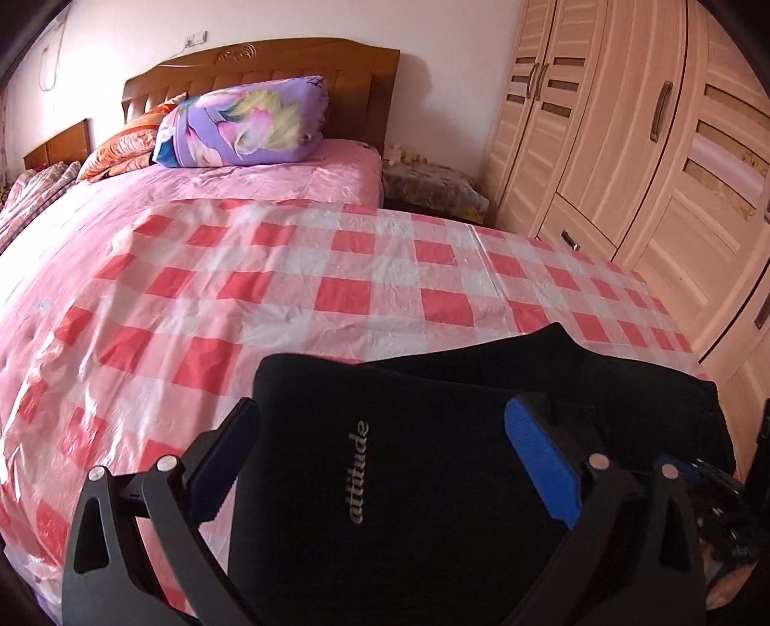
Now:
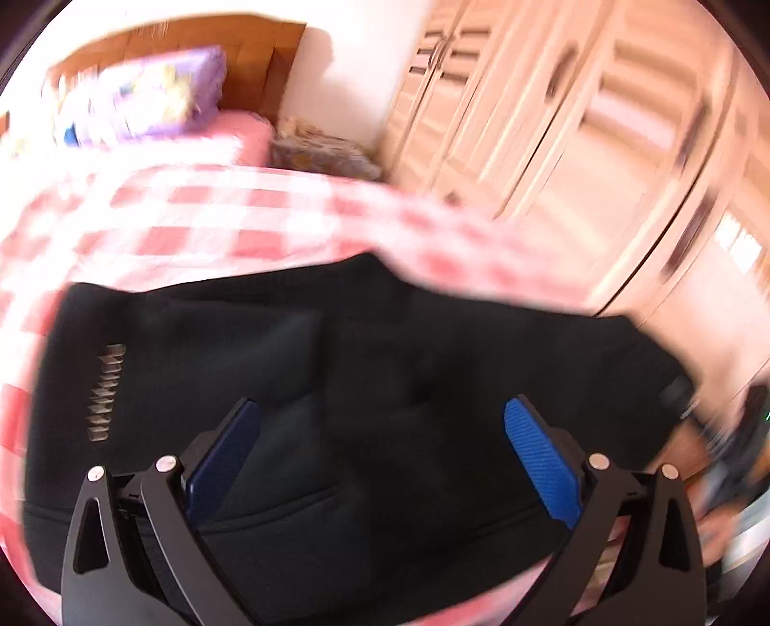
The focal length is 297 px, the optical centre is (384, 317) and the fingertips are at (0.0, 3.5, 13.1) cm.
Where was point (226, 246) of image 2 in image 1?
[415, 307]
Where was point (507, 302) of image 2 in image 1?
[649, 367]
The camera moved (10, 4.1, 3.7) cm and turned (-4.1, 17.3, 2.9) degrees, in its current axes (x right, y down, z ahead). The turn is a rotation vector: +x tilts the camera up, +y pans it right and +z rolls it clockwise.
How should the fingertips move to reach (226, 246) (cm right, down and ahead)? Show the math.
Match in image 1: (415, 307)
Lens distortion: too large to triangulate
Estimated depth ≈ 26.7 cm
Right of the camera ≈ -16.1 cm
Down from the camera ≈ -7.3 cm
Offset = (right, down, depth) - fingertips = (-16.1, -7.3, 26.7) - (0.0, 3.5, 13.1) = (-16.1, -10.8, 13.6) cm
Between the fingers? no
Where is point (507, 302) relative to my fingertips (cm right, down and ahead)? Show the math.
Match in image 1: (649, 367)
Lens distortion: too large to triangulate
Estimated depth ≈ 29.4 cm
Right of the camera ≈ 13.0 cm
Down from the camera ≈ -1.6 cm
Offset = (right, down, depth) - fingertips = (13.0, -1.6, 29.4) - (0.0, 3.5, 13.1) = (13.0, -5.1, 16.3) cm
Between the fingers? no
